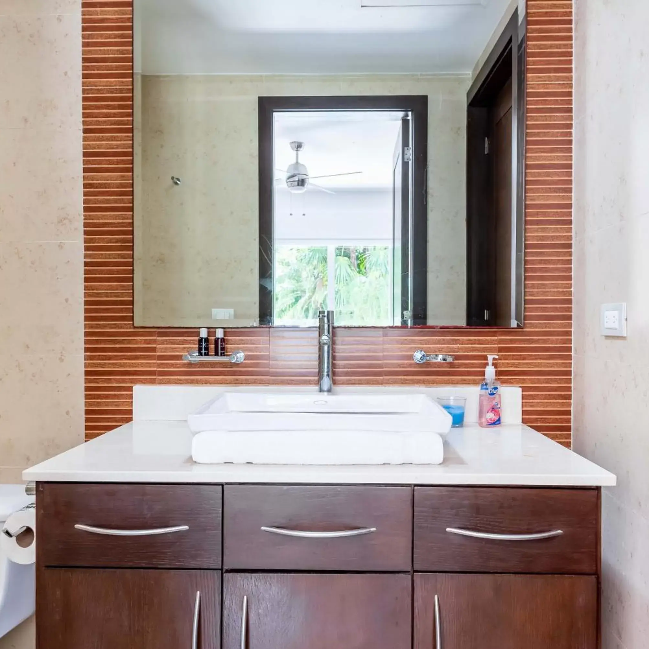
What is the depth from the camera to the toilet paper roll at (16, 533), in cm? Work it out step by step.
Edges: (26, 505), (26, 564)
Physical span parallel to the image plane ≈ 14.3 cm
Span in pixels = 564 - 505 = 59 px
Focal length ≈ 520 px
Depth = focal length · physical span / span in pixels = 520 · 14.3 / 59 = 126.0 cm
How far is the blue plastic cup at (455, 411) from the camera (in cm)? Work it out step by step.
Edges: (452, 396), (452, 427)
Physical span parallel to the image plane ≈ 9.0 cm
Span in pixels = 427 - 396 = 31 px
Depth = focal length · physical span / span in pixels = 520 · 9.0 / 31 = 151.0 cm
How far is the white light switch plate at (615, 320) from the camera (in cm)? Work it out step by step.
Edges: (613, 303), (613, 337)
Physical span parallel to the image plane ≈ 8.2 cm
Span in pixels = 337 - 303 = 34 px
Depth = focal length · physical span / span in pixels = 520 · 8.2 / 34 = 125.4 cm
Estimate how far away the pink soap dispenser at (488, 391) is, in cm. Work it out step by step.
Edges: (490, 354), (489, 427)
Physical span parallel to the image plane ≈ 21.1 cm
Span in pixels = √((490 - 489)² + (427 - 354)²) = 73 px
Depth = focal length · physical span / span in pixels = 520 · 21.1 / 73 = 150.3 cm
